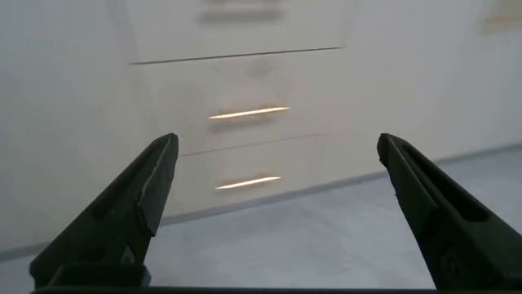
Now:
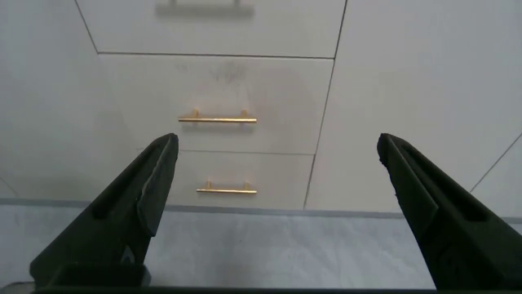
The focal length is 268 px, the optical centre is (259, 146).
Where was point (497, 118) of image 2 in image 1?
[428, 81]
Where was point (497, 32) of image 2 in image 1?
[427, 20]
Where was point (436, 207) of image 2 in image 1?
on the gripper
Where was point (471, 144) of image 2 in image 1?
[414, 104]
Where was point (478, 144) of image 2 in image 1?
[418, 103]
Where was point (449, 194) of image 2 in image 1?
on the gripper
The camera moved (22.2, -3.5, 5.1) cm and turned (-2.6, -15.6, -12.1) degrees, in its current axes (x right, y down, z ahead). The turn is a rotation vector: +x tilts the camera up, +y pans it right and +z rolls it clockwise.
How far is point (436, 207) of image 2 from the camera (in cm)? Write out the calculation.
In image 1: it moves with the camera, so can't triangulate
Depth ≈ 8.3 cm
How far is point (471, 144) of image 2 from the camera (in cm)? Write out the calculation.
In image 1: (414, 104)
Lens distortion: small
Without the rotation = (414, 104) rotated by (2.6, 15.6, 12.1) degrees = (543, 131)
Disparity in x = 543 - 471 = 72 px
Pixels from centre = 543 - 259 = 284 px
Depth = (focal length · move right - pixels from centre · move ahead) / disparity = (268 · 22.2 - 284 · 5.1) / 72 = (5949.6 - 1448.4) / 72 = 4501.2 / 72 = 62.5 cm
